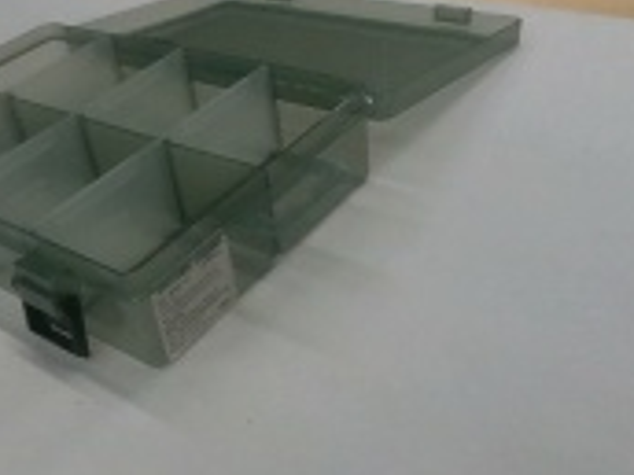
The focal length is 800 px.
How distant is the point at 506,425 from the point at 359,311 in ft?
0.208

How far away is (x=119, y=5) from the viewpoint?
542mm

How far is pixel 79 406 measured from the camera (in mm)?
243

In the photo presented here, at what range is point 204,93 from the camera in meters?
0.362

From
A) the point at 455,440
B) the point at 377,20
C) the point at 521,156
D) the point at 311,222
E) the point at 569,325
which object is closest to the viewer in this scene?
the point at 455,440

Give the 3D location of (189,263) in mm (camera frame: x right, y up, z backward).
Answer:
(-38, -8, -240)

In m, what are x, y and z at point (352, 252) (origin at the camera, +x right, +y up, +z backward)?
(0.012, -0.005, -0.292)

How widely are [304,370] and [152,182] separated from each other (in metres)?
0.093

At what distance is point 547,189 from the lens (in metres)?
0.309

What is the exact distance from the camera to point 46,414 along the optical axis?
24.2cm

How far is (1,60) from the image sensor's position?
38.0 centimetres

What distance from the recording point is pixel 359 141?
0.310 m

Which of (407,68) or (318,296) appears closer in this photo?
(318,296)

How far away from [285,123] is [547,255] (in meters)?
0.126

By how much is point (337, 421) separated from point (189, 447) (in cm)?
4.2

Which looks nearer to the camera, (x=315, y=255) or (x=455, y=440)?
(x=455, y=440)

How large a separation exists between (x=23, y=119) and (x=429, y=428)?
8.73 inches

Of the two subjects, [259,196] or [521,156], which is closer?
[259,196]

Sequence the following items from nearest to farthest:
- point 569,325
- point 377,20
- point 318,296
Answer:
point 569,325 < point 318,296 < point 377,20

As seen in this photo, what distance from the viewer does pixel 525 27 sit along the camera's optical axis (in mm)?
427

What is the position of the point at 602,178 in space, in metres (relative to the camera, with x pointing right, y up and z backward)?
(0.107, 0.022, -0.310)

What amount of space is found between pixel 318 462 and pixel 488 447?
0.148 ft

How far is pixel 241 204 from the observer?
0.256 meters
